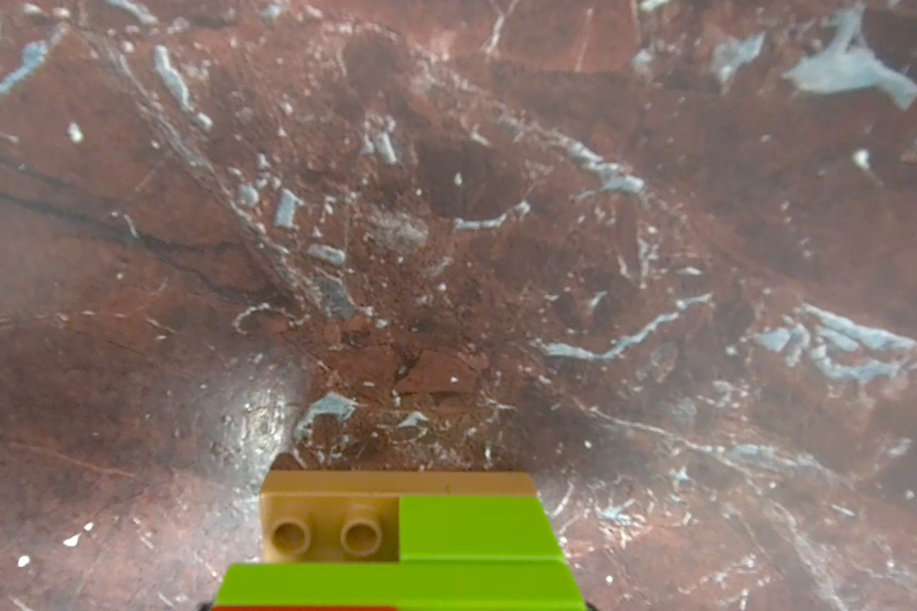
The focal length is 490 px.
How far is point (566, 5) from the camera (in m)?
0.093
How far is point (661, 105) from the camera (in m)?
0.098
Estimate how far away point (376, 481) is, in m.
0.117
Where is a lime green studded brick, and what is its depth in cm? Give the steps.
Pixel: (451, 528)
Edges: (399, 528), (551, 528)
Apparent span = 551 - 399 = 152 px
True span ≈ 3.2 cm
Depth = focal length × true span / apparent span = 490 × 3.2 / 152 = 10.3 cm
